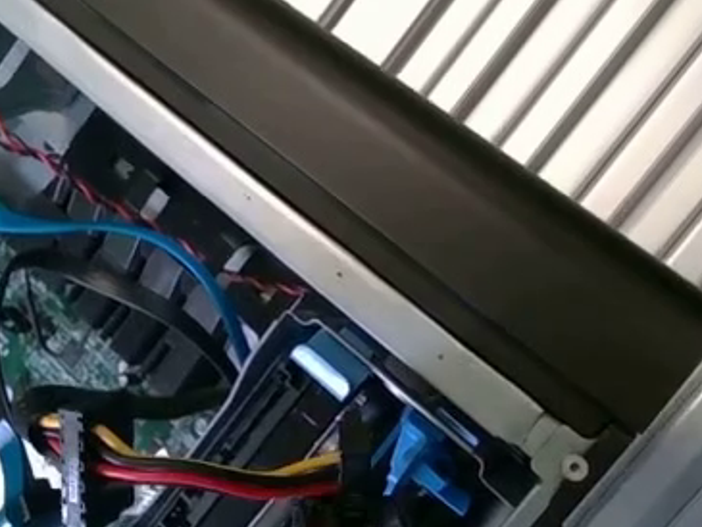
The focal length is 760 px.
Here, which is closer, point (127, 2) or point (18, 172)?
point (127, 2)

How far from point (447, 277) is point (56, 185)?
17.2cm

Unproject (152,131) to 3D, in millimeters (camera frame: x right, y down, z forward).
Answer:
(-49, -33, 183)

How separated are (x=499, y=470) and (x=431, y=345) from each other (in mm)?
33

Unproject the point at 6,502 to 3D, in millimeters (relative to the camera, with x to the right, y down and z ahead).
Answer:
(-75, 52, 161)

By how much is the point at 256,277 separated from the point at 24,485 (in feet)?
0.331

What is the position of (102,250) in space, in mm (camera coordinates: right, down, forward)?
(-90, -4, 268)

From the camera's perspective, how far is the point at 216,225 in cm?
24.4

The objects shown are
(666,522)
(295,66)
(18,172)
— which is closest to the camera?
(295,66)

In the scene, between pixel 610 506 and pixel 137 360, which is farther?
pixel 610 506

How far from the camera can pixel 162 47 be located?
183 mm

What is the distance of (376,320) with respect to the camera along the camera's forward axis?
0.545 feet

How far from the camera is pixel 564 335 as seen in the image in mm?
156

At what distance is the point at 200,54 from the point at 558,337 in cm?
10.5

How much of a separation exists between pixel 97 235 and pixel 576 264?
173 millimetres

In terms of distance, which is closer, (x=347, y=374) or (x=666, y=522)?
(x=347, y=374)

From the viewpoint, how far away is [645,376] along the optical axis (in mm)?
151

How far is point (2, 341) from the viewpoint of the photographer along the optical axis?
36.4cm

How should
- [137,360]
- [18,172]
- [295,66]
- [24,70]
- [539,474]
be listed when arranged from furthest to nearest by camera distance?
[18,172] → [137,360] → [24,70] → [295,66] → [539,474]

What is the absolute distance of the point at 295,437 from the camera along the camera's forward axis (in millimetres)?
188

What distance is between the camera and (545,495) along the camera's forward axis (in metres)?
0.155

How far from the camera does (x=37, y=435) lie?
0.543 ft

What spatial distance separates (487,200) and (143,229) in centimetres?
11.4
